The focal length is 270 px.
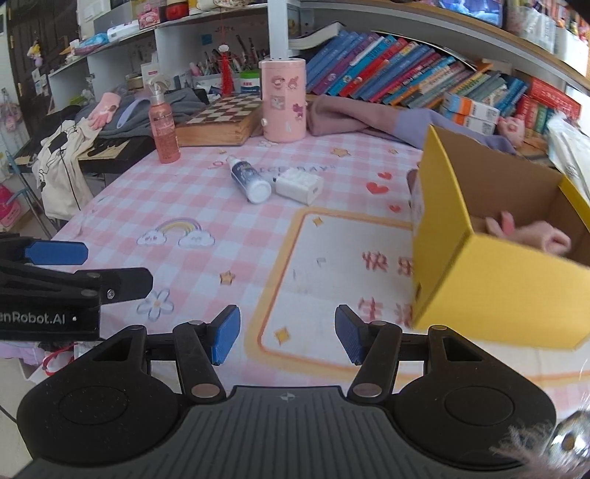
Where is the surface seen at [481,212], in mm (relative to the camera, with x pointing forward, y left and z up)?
(326, -286, 48)

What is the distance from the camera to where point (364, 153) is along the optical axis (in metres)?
0.475

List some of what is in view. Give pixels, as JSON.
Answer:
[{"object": "pink glove", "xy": [531, 232]}]

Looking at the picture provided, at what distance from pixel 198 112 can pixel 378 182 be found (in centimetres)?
41.9

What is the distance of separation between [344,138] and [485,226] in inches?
12.75

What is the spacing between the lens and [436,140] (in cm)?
24.9

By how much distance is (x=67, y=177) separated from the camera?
549 mm

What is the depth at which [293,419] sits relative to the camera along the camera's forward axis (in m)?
0.048

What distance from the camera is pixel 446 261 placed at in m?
0.172

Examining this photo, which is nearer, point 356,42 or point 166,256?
point 166,256

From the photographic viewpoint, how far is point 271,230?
32.0 cm

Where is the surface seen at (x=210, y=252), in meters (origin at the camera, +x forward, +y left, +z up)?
(0.296, 0.083, -0.008)

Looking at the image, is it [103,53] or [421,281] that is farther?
[103,53]

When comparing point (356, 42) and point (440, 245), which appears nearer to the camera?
point (440, 245)

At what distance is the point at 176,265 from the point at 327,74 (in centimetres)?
60.6

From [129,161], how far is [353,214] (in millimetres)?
462

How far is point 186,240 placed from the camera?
1.022 ft

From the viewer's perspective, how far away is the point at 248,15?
26.96 inches
